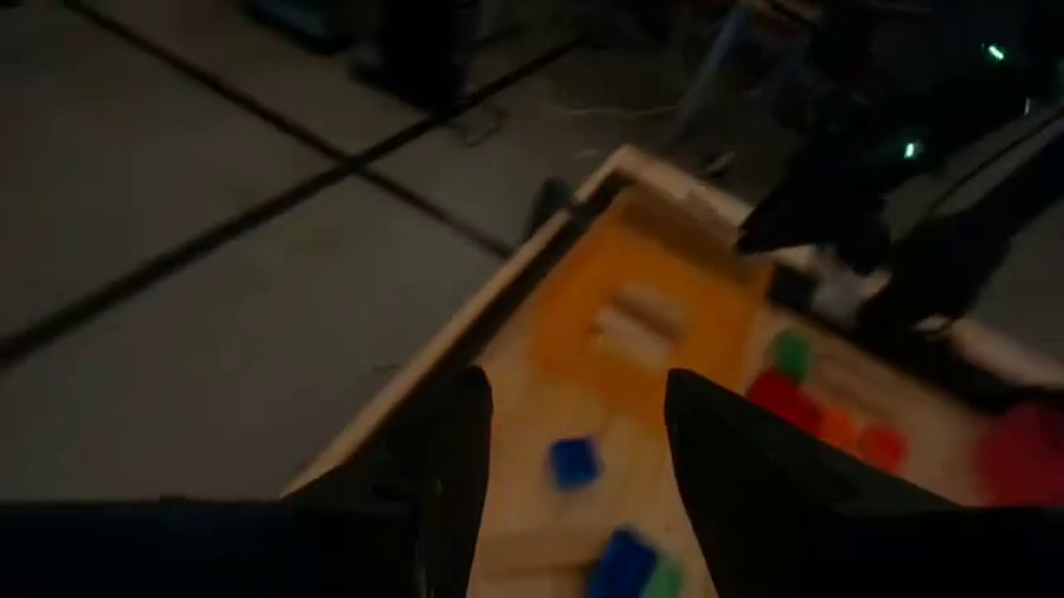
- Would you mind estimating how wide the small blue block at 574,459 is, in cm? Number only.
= 3.5
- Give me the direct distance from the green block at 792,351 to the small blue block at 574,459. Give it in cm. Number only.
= 29.9
